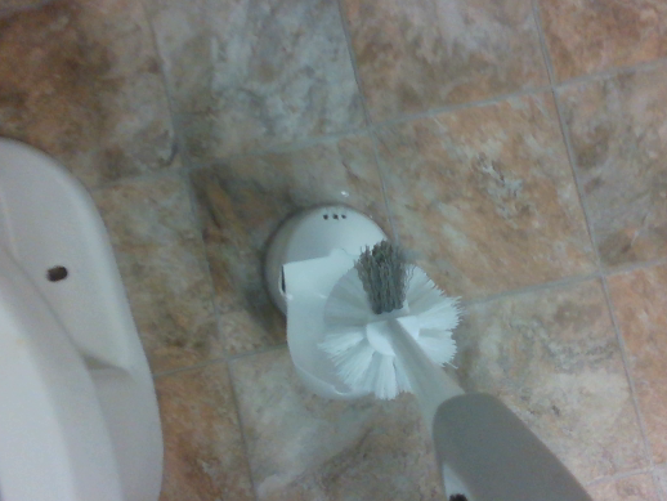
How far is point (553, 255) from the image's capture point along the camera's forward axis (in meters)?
0.81

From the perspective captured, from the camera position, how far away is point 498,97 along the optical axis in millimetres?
821

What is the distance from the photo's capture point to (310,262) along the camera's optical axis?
0.68 m

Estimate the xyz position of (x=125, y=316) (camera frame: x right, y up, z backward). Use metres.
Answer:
(-0.211, -0.066, -0.795)

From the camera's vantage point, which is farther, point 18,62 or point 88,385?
point 18,62

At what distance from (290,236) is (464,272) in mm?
232

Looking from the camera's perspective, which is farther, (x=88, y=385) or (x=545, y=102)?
(x=545, y=102)

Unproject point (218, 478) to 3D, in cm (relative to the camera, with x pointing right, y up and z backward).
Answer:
(-11.6, -22.9, -79.7)

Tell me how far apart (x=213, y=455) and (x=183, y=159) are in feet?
1.00

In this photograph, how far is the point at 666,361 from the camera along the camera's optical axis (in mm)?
812

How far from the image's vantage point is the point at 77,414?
448 mm

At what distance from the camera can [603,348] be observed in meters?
0.81

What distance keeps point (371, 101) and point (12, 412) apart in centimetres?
50.8

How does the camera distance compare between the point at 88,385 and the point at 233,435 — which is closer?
the point at 88,385

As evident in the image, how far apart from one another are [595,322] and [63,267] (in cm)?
54.4

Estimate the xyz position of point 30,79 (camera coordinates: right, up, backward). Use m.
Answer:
(-0.315, 0.178, -0.811)

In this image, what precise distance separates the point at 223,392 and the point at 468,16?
468 mm

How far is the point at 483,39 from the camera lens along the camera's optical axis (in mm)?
822

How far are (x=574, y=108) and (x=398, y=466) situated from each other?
41.4 cm

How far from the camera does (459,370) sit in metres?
0.81

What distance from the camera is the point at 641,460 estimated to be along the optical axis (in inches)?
31.70
